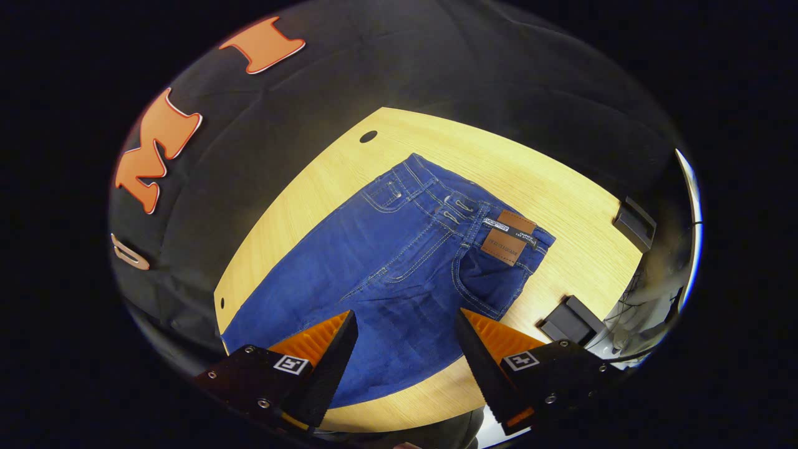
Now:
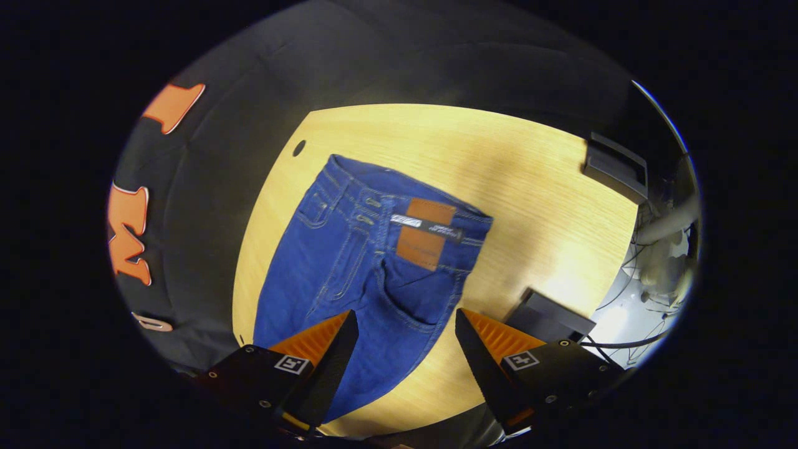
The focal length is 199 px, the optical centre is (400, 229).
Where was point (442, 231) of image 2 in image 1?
[526, 238]
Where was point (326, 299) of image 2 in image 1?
[381, 281]
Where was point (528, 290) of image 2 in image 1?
[565, 297]
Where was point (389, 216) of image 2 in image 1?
[482, 218]
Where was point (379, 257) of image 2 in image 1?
[465, 249]
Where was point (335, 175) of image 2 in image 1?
[418, 172]
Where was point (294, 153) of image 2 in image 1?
[361, 139]
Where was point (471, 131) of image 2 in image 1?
[544, 172]
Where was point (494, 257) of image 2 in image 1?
[545, 268]
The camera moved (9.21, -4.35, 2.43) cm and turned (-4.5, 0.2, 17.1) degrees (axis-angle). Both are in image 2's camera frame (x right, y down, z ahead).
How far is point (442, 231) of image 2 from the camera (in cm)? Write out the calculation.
Same point in image 1: (526, 238)
Lens distortion: too large to triangulate
Depth ≈ 15.5 cm
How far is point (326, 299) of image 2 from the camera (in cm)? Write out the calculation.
Same point in image 1: (381, 281)
Lens distortion: too large to triangulate
Depth ≈ 24.1 cm
